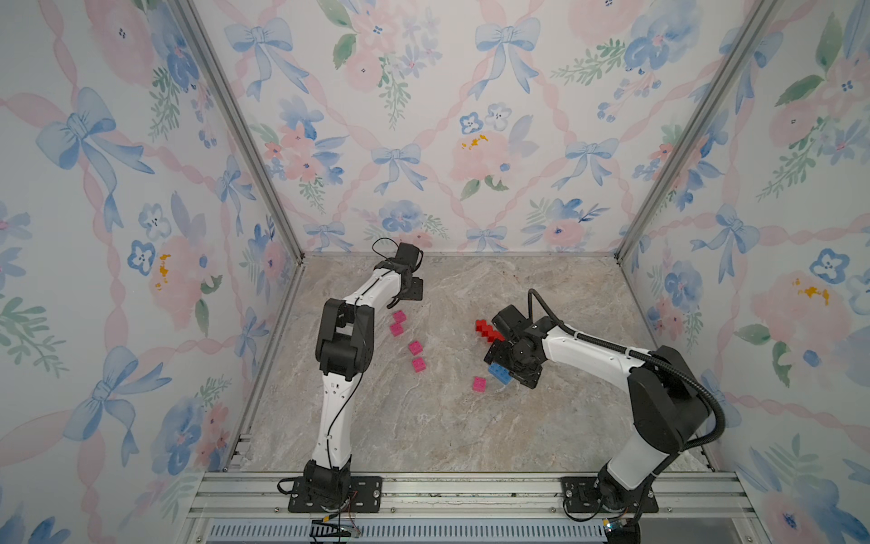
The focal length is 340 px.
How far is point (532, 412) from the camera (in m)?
0.878
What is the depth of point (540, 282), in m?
1.159
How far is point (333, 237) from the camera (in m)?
1.207
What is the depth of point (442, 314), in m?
1.077
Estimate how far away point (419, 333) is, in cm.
103.1
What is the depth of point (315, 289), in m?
1.132
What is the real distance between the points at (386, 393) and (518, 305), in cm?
49.6
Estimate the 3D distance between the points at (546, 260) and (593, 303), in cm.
22.6
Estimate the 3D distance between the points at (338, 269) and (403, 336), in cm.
36.9
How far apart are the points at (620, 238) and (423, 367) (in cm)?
84.7
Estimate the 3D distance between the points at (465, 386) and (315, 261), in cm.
70.1
